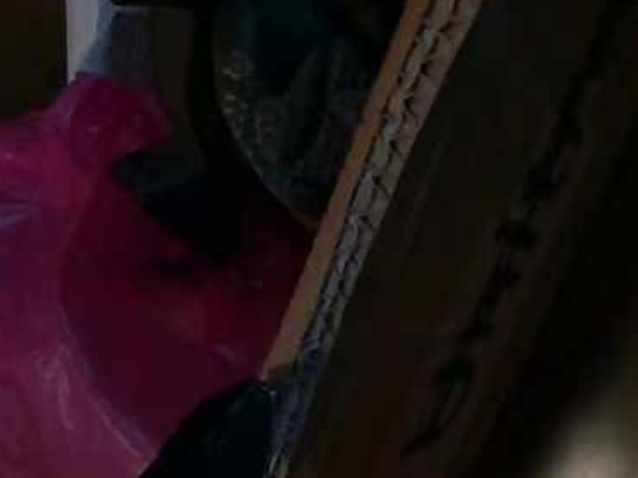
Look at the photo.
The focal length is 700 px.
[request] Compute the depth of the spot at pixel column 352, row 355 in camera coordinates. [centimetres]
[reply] Around 10.9 centimetres.
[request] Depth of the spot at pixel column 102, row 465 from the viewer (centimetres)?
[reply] Around 13.2 centimetres.
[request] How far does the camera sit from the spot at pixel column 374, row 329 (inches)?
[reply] Around 4.4 inches.
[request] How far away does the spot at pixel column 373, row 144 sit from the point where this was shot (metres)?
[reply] Around 0.099 metres.
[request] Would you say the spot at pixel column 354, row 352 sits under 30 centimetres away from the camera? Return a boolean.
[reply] True
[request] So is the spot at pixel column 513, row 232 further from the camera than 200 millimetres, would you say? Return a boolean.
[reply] False
